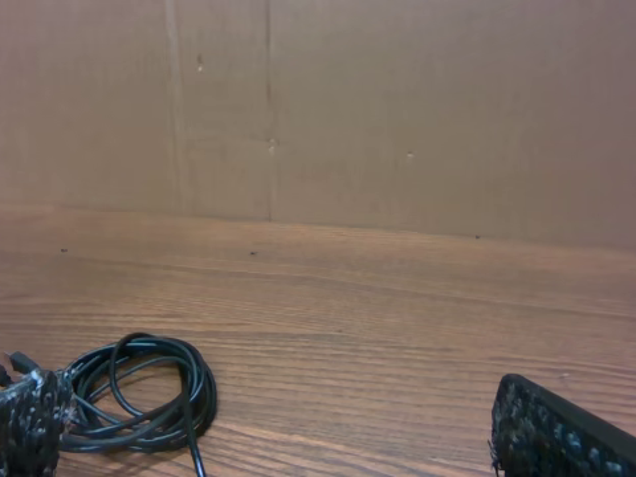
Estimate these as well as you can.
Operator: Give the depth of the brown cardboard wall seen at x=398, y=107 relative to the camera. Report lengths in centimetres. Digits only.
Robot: 56.8
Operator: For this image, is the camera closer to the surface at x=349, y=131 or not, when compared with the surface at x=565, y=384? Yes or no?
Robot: No
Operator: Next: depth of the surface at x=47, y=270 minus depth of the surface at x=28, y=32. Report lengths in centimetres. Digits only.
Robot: -9.3
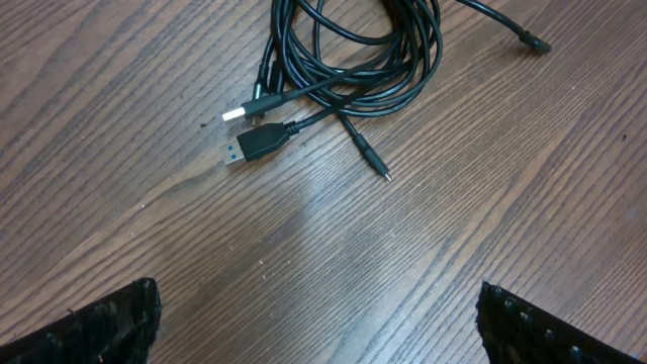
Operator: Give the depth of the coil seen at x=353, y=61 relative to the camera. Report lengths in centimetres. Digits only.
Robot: 24.2
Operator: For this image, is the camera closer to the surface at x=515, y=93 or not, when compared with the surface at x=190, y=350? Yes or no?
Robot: No
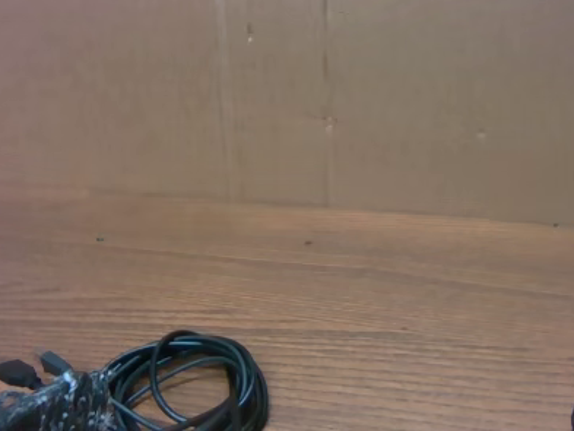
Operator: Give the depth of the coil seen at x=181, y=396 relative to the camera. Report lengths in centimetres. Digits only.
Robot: 35.3
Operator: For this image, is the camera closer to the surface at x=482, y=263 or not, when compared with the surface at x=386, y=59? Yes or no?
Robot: Yes
